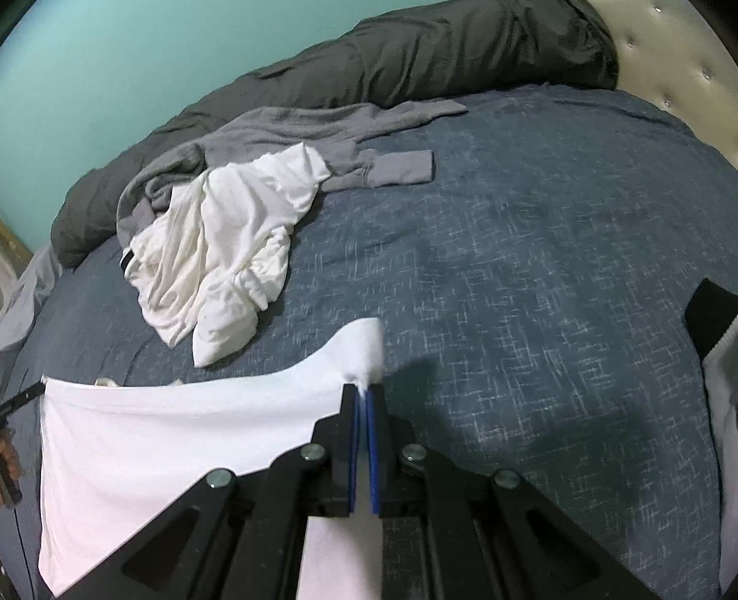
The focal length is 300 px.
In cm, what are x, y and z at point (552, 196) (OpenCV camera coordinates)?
(17.1, -10.0, 23.3)

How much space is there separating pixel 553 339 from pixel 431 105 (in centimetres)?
47.5

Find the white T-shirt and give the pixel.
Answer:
(166, 435)

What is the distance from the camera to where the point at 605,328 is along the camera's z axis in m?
0.145

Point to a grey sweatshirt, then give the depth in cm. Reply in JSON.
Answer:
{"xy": [323, 133], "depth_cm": 46.2}

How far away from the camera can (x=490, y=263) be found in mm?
208

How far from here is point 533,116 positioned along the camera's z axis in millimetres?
348

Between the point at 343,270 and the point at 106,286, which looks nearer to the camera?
the point at 343,270

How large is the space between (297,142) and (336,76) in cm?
17.1

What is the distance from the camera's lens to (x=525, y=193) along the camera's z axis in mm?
247

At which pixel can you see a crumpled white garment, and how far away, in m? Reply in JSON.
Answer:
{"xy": [220, 254], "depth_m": 0.272}

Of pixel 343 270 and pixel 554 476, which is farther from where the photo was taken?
pixel 343 270

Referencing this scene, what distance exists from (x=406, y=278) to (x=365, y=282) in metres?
0.033

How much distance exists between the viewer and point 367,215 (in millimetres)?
293

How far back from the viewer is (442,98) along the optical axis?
471mm

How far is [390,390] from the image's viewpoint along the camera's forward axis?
0.171 m

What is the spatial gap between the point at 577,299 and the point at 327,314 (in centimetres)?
18.0

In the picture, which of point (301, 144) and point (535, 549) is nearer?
point (535, 549)

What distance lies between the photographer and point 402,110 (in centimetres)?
46.3

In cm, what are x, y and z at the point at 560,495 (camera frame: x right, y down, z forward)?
(9.4, 9.3, 10.1)
